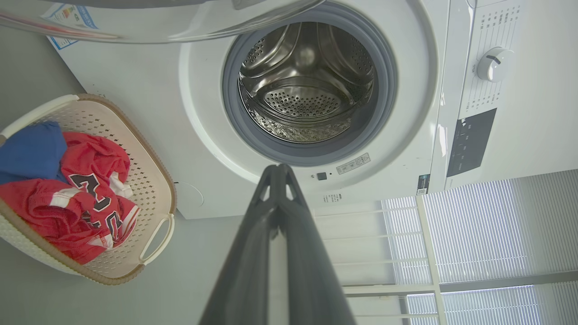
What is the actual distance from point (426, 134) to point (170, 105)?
0.538m

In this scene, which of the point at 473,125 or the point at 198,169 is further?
the point at 198,169

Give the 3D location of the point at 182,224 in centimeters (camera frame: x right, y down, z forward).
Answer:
(-34.8, 22.5, 73.2)

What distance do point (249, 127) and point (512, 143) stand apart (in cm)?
60.6

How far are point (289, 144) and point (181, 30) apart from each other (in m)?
0.326

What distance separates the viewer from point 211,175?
1.898 ft

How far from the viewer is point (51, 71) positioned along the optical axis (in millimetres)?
431

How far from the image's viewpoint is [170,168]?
579 millimetres

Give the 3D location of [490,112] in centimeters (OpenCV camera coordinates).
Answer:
(40.8, -8.9, 43.1)

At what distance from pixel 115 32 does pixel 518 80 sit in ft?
2.484

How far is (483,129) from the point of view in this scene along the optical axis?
0.450 m

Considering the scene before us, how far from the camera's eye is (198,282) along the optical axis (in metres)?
0.760

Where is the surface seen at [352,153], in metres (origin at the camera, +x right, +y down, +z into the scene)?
(0.151, -0.007, 0.518)

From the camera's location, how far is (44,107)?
285 mm

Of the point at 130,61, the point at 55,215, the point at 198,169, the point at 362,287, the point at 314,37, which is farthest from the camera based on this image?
the point at 362,287

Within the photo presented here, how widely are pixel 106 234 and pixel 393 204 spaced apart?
72.47 inches

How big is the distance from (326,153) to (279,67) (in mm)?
419

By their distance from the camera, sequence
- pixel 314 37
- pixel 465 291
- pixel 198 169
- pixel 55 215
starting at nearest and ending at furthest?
pixel 55 215 < pixel 198 169 < pixel 314 37 < pixel 465 291

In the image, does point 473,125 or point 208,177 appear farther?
point 208,177

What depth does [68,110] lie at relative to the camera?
0.376 metres

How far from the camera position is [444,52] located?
14.33 inches

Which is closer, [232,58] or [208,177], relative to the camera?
[232,58]

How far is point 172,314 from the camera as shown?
2.077 ft
